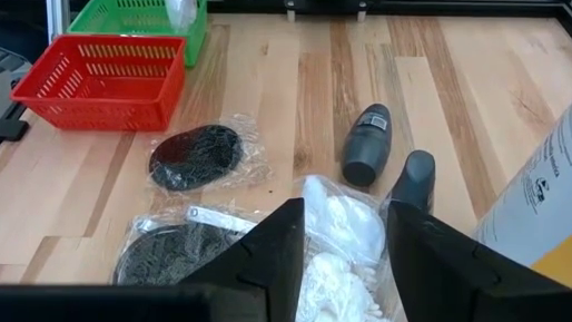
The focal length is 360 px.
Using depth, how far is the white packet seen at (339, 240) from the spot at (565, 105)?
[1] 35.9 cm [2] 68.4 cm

1

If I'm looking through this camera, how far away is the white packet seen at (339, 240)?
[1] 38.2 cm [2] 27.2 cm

2

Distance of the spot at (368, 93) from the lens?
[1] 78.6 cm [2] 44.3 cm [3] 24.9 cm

2

